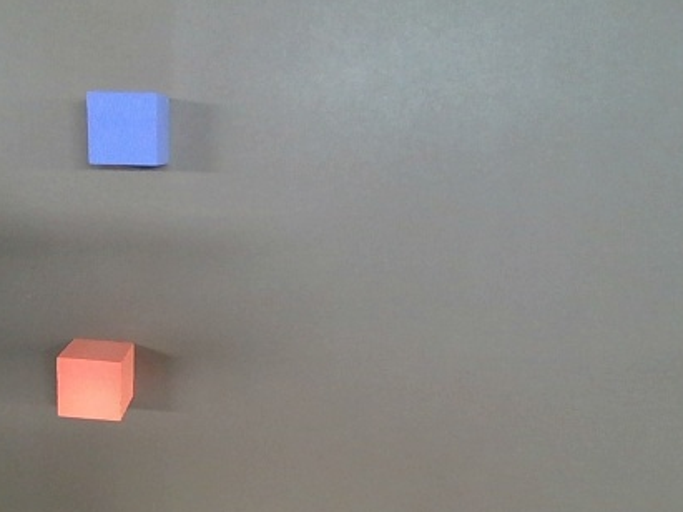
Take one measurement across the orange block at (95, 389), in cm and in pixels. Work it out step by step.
Physical span ≈ 7.9 cm
Edges: (95, 339), (95, 418)
Span in pixels = 418 - 339 = 79 px
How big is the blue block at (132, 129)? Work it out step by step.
Physical span ≈ 6.8 cm
Edges: (88, 129), (168, 129)
Span in pixels = 168 - 88 = 80 px
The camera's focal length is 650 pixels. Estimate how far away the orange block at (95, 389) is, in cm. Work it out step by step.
Depth = focal length * physical span / span in pixels = 650 * 7.9 / 79 = 65.0 cm
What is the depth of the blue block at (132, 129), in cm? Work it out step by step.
Depth = focal length * physical span / span in pixels = 650 * 6.8 / 80 = 55.2 cm
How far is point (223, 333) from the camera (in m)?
0.653
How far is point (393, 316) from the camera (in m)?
0.638
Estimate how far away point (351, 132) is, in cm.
59.4
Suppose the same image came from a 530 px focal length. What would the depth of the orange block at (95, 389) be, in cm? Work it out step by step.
Depth = focal length * physical span / span in pixels = 530 * 7.9 / 79 = 53.0 cm
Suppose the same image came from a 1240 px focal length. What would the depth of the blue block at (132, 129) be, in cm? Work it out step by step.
Depth = focal length * physical span / span in pixels = 1240 * 6.8 / 80 = 105.4 cm
